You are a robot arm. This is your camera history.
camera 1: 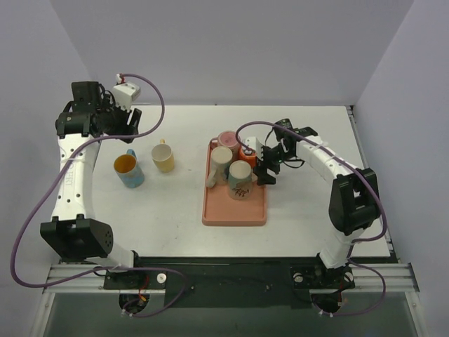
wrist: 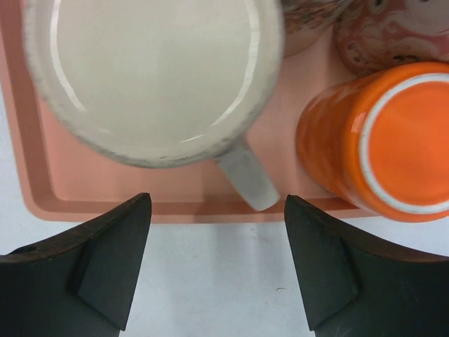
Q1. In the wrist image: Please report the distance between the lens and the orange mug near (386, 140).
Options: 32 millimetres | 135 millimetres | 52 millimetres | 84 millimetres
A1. 135 millimetres

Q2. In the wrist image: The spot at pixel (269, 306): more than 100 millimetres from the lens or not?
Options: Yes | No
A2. Yes

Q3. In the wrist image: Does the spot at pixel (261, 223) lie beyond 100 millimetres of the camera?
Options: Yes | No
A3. Yes

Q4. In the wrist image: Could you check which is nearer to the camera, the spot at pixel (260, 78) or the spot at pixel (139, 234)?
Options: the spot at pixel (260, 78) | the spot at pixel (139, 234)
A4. the spot at pixel (260, 78)

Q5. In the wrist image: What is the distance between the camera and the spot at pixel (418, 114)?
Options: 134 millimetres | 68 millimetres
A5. 134 millimetres

